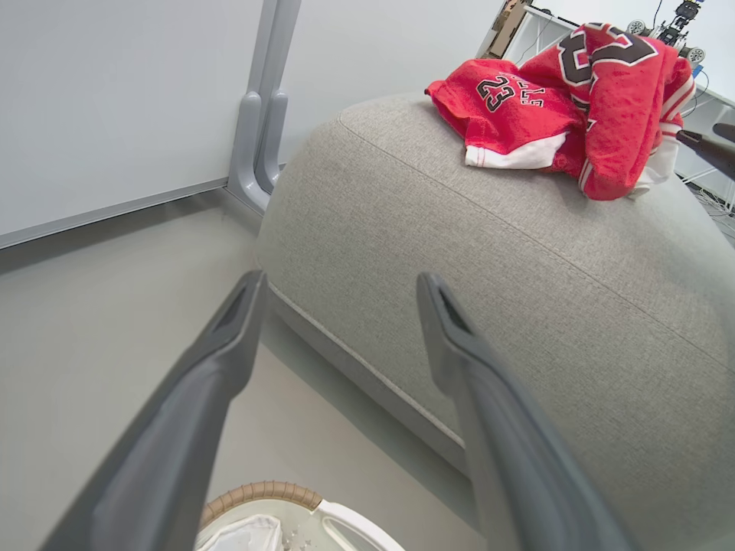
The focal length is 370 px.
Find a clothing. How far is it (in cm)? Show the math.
Location: (573, 115)
Edge pixels: (454, 71), (675, 132)
Size in pixels = sqrt((675 - 454)^2 + (132 - 71)^2) = 229 px
Physical size ≈ 22.4 cm
Distance = focal length * physical size / size in pixels = 370 * 22.4 / 229 = 36.2 cm
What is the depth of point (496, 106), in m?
0.356
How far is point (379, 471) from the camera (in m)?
0.455
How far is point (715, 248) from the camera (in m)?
0.378
